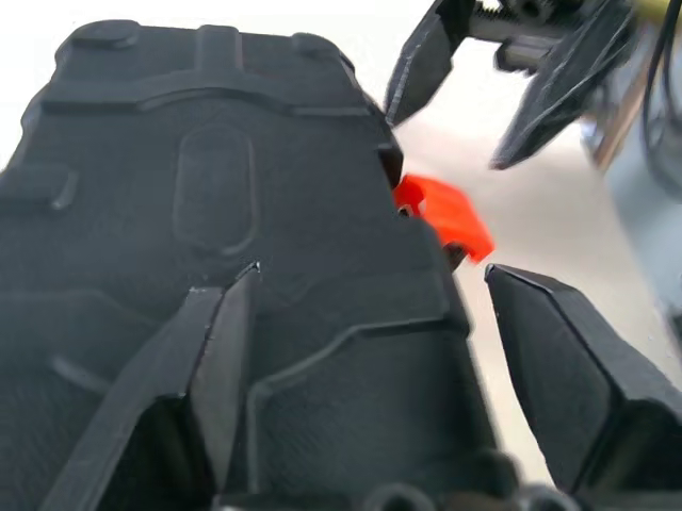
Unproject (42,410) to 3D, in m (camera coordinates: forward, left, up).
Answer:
(0.084, 0.060, -0.031)

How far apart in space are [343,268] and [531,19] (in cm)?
12.7

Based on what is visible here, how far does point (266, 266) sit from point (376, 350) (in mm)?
35

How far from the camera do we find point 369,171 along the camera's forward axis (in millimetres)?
135

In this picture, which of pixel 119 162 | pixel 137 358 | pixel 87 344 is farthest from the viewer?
pixel 119 162

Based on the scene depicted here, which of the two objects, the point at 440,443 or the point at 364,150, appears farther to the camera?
the point at 364,150

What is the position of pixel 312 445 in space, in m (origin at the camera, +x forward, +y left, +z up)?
(0.083, 0.005, -0.037)

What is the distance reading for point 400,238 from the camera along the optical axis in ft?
0.39

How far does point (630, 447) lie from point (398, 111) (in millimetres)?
144

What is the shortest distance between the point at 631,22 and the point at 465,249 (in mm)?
85

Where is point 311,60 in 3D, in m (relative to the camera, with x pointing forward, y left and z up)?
(0.173, 0.012, 0.082)

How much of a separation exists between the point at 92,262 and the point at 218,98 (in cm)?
7.5

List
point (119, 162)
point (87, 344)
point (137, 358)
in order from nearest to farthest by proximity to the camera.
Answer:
point (137, 358), point (87, 344), point (119, 162)

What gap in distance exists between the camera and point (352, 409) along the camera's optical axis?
0.287ft

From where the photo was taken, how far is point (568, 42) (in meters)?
0.13

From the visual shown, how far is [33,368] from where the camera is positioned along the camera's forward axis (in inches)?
3.45

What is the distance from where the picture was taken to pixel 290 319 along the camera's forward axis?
0.327ft

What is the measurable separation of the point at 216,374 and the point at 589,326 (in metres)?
0.06

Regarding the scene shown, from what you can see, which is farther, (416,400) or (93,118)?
(93,118)

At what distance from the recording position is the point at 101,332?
9.1 centimetres

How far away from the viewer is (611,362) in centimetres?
6.2

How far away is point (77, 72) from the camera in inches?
5.89
